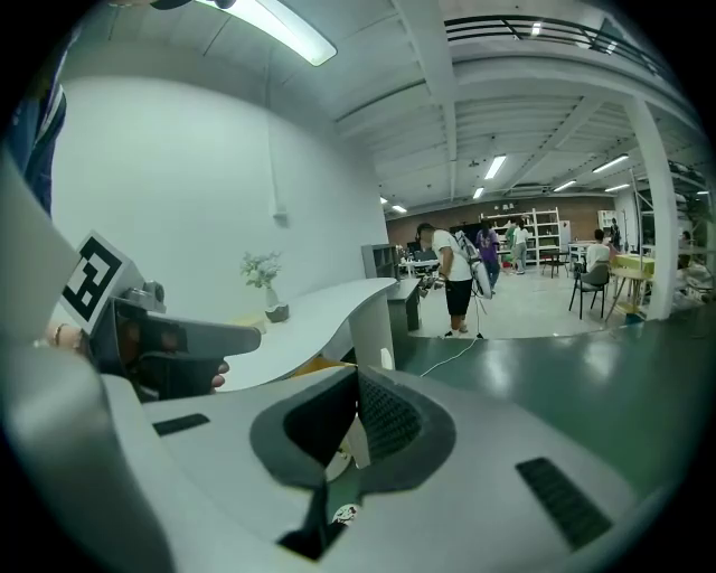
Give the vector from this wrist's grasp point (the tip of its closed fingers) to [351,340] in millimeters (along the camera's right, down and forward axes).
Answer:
(-41, 504, 1513)

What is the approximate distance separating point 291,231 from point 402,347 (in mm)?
1418

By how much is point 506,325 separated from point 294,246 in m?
2.69

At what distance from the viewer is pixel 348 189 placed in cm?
171.2

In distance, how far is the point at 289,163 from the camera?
40.72 inches

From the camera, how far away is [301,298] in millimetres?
1052

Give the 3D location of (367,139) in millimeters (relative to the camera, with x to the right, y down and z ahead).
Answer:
(159, -2137, 2033)

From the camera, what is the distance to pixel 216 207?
0.65 meters

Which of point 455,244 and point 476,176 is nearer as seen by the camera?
point 455,244

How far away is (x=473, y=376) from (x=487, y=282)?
1.03m

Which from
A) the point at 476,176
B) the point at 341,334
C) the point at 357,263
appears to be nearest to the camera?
the point at 341,334

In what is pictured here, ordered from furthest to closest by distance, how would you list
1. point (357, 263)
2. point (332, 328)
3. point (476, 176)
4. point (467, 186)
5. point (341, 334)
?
1. point (467, 186)
2. point (476, 176)
3. point (357, 263)
4. point (341, 334)
5. point (332, 328)

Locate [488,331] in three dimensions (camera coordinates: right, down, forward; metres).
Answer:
(1.709, 0.616, 1.827)

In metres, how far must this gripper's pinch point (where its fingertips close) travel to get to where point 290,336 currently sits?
0.47

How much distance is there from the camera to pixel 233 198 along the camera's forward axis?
0.72 meters

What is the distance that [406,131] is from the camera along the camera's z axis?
1.89 meters

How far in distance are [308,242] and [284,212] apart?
0.28m

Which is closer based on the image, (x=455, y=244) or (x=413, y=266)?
(x=455, y=244)

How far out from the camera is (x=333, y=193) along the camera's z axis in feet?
4.87

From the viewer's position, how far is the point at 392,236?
5.64 metres

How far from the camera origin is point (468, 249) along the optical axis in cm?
160.2

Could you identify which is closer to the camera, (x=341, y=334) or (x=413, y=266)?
(x=341, y=334)

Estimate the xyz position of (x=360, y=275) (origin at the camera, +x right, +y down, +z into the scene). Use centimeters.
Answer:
(4.4, -9.3, 182.5)

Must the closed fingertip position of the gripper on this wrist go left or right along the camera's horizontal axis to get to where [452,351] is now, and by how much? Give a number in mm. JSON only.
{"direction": "right", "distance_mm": 852}

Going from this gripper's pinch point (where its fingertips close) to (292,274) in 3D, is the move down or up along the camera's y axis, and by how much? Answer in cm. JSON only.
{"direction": "up", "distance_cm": 11.7}

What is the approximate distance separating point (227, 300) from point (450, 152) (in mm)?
3495

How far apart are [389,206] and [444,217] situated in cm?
186.0
